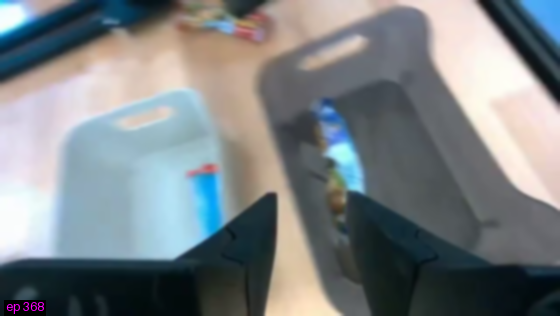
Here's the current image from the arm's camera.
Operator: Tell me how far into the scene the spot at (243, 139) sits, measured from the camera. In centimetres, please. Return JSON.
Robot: {"estimate_cm": 30.3}
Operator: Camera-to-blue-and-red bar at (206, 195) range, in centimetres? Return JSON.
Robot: {"estimate_cm": 26.2}
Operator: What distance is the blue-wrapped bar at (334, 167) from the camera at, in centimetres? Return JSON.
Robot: {"estimate_cm": 24.4}
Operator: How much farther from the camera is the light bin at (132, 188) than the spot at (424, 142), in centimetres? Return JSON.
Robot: {"estimate_cm": 5.0}
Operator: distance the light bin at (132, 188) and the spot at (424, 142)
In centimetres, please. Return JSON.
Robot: {"estimate_cm": 30.2}
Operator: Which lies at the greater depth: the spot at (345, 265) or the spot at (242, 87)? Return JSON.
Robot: {"estimate": "spot at (242, 87)"}
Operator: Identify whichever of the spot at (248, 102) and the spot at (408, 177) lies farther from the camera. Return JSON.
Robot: {"estimate": "spot at (248, 102)"}
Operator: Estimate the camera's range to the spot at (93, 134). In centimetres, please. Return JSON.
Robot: {"estimate_cm": 26.2}
